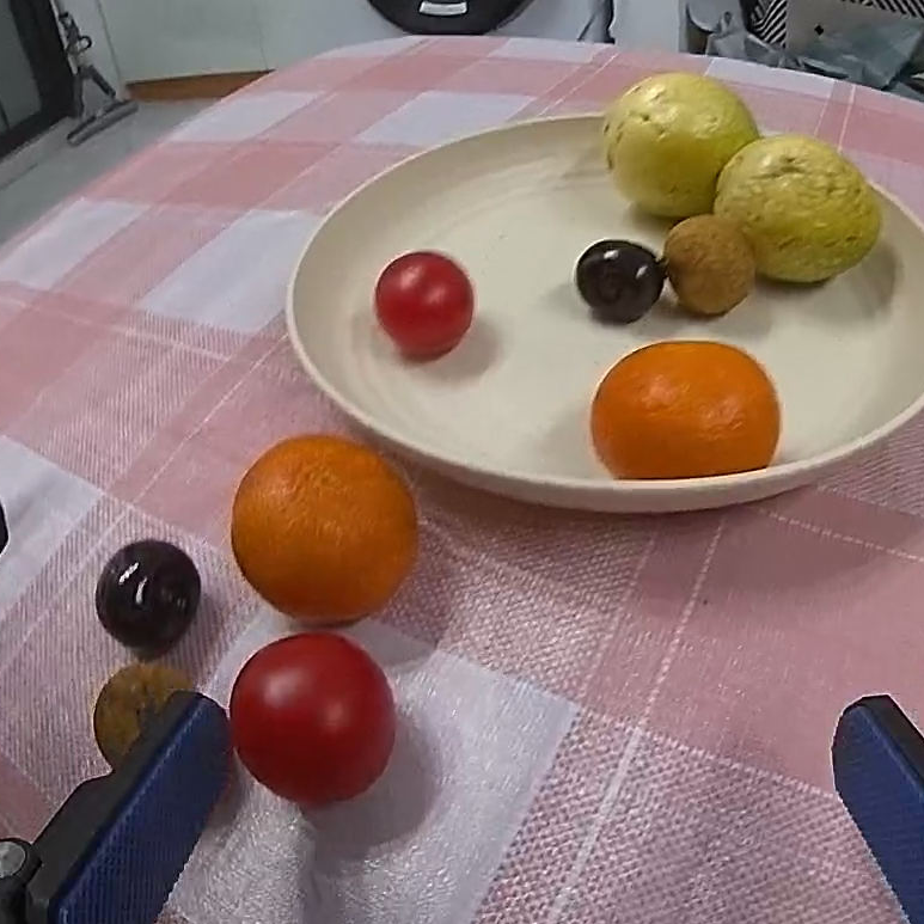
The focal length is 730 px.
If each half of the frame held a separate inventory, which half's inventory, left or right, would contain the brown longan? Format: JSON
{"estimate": "right"}
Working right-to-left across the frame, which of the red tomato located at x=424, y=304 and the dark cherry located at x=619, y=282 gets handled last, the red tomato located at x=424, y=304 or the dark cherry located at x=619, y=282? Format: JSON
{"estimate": "the red tomato"}
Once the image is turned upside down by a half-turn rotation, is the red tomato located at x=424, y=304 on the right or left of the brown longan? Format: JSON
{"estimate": "right"}
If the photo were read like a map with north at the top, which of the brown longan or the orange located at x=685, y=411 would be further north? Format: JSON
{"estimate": "the brown longan"}
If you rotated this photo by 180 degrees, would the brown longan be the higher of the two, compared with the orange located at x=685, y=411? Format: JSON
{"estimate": "no"}
